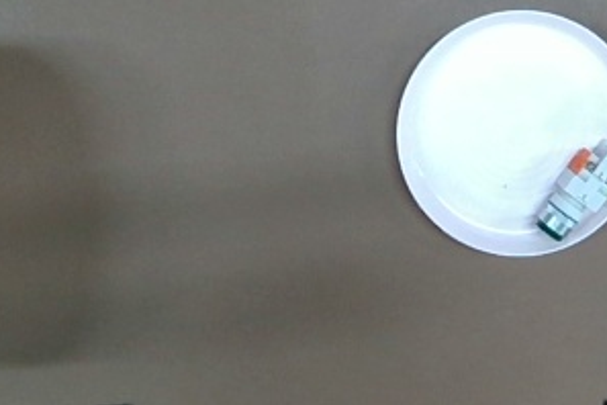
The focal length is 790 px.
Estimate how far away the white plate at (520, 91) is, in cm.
59.8
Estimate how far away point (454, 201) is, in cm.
60.8
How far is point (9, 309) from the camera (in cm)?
62.2
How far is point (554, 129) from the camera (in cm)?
60.4
